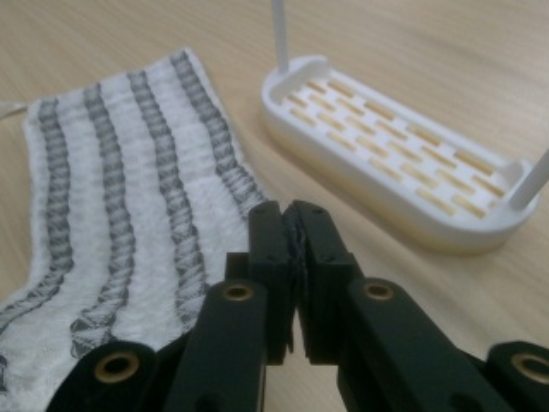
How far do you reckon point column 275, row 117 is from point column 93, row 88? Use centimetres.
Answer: Around 15.5 cm, point to point.
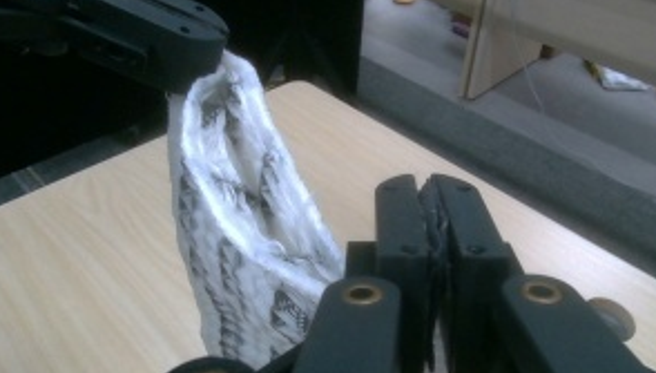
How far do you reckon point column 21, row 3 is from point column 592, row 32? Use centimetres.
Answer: Around 158.5 cm, point to point.
